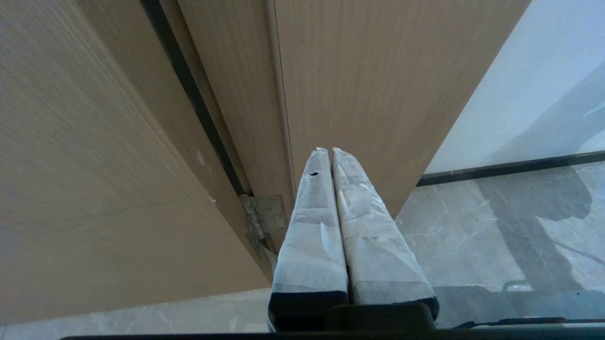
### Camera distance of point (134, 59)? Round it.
17 centimeters

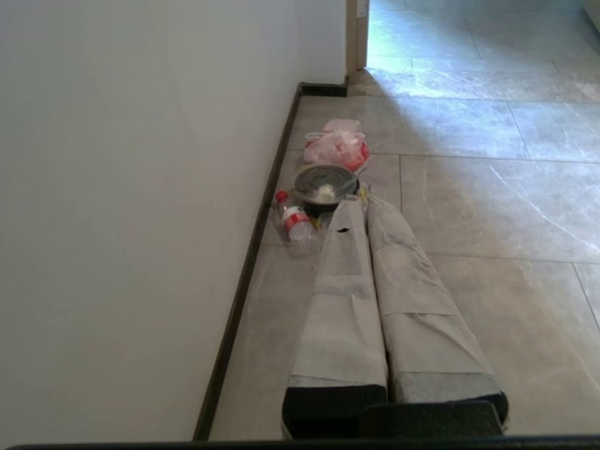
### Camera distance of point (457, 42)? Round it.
190 centimeters

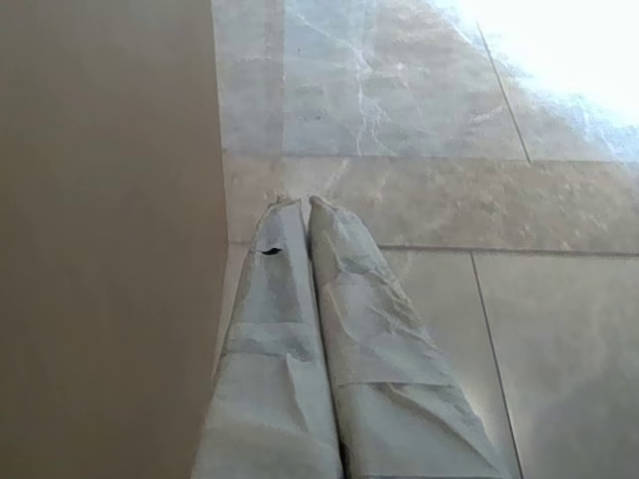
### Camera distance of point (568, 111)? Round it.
143 centimeters

